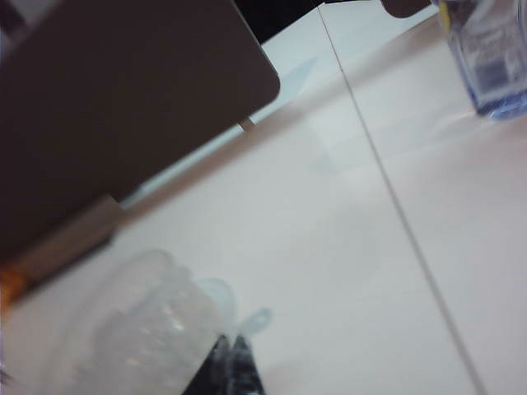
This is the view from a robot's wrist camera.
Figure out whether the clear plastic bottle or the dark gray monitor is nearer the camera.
clear plastic bottle

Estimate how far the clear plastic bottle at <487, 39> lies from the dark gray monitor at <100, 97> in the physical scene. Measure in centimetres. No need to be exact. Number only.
61

